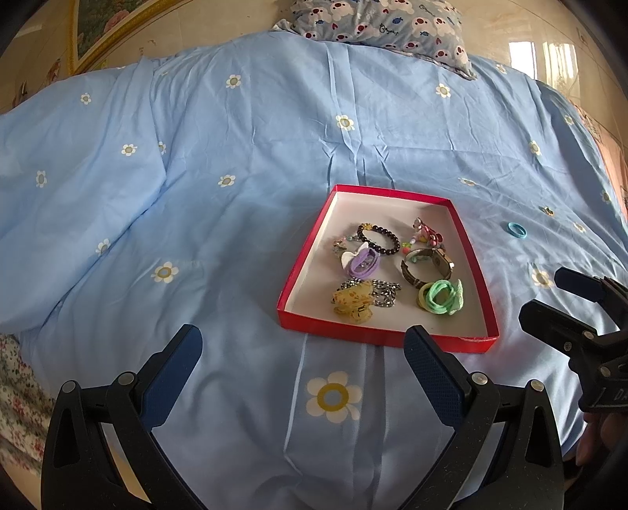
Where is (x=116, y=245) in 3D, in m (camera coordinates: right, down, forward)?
(-0.426, -0.030, 0.434)

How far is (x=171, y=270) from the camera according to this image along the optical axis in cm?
34.6

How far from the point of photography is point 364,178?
1.620 feet

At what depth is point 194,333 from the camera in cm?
9.6

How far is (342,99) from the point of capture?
1.637 feet

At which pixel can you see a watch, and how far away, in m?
[428,263], 0.273 m

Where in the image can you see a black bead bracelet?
[379,237]

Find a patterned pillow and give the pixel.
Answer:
(377, 19)

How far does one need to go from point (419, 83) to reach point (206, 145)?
0.611 m

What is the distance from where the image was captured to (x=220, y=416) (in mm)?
173

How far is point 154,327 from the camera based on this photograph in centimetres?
26.2

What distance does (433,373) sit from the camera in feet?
0.243

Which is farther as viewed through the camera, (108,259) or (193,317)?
(108,259)

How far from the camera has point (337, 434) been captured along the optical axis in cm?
14.7

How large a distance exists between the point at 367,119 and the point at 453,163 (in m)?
0.238

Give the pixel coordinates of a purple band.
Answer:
(364, 263)

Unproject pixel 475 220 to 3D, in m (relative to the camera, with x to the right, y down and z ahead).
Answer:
(0.299, -0.066, 0.337)

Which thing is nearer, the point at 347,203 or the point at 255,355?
the point at 255,355

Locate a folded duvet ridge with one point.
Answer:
[77, 164]

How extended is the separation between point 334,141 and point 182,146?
43.9 centimetres

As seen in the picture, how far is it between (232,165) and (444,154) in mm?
542

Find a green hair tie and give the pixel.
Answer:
(441, 296)
